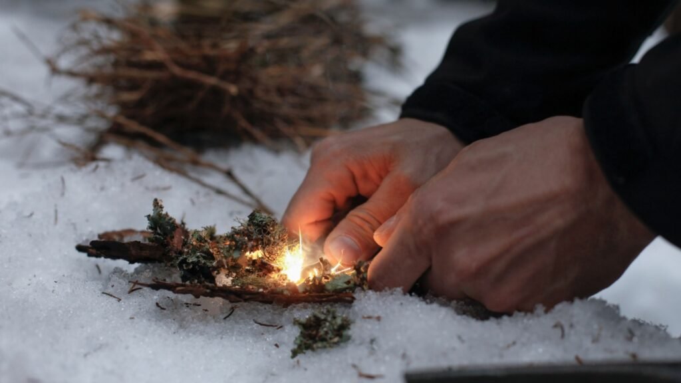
Guess the length of the piece of bark @ [249, 294]. Report lengths in cm. Format: JSON
Answer: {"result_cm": 9.5}
